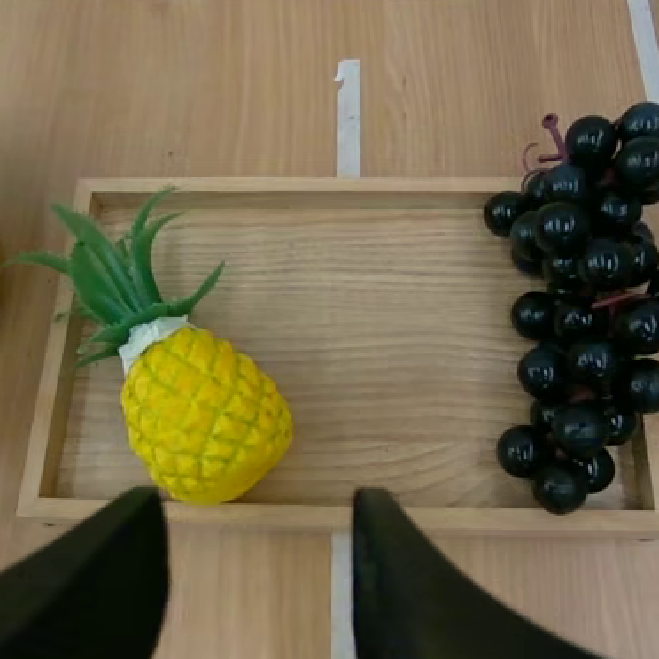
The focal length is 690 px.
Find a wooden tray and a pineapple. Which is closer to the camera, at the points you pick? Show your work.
Wooden tray: pixel (369, 293), depth: about 32.0 cm
Pineapple: pixel (208, 413), depth: about 24.3 cm
Comparison: 24.3 < 32.0
Answer: pineapple
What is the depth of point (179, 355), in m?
0.254
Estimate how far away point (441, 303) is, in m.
0.316
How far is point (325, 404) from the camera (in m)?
0.302
